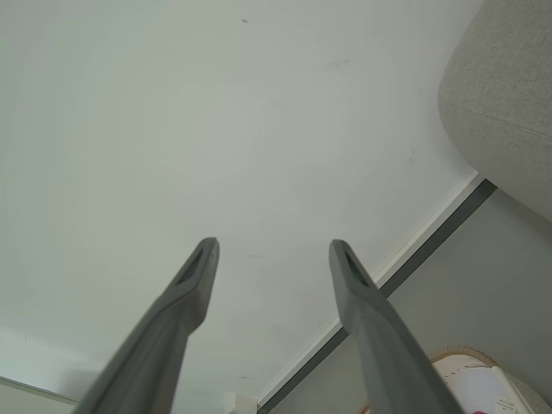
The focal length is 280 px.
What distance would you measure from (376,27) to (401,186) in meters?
0.296

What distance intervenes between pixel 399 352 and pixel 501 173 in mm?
339

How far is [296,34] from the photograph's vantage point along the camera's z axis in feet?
1.541

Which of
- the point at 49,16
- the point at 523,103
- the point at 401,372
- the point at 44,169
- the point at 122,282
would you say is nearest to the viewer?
the point at 401,372

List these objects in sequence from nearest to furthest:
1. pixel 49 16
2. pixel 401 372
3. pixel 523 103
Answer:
pixel 401 372 < pixel 523 103 < pixel 49 16

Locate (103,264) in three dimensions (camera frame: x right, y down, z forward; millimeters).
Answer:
(-429, 142, 679)

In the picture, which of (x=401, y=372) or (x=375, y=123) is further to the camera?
(x=375, y=123)

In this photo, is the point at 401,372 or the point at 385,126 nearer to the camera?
the point at 401,372

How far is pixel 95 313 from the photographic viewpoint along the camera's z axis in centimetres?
75.6

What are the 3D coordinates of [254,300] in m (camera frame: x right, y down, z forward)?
(-0.061, 0.252, 0.738)

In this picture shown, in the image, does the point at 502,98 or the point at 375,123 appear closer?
the point at 502,98

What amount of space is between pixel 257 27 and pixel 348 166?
29.0 centimetres

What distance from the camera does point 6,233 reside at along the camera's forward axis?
634 mm

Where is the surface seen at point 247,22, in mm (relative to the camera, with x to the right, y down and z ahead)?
(-46, -292, 462)

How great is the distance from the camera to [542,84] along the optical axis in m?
0.224

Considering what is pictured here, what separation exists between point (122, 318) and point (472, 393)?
2.710 ft

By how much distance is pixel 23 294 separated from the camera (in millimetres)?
722

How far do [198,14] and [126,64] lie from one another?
14.7 centimetres

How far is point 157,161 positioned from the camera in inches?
22.15

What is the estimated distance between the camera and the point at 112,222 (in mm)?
626

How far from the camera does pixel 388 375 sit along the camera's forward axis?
59 millimetres

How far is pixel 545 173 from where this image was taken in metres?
0.232

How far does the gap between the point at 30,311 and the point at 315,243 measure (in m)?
0.827
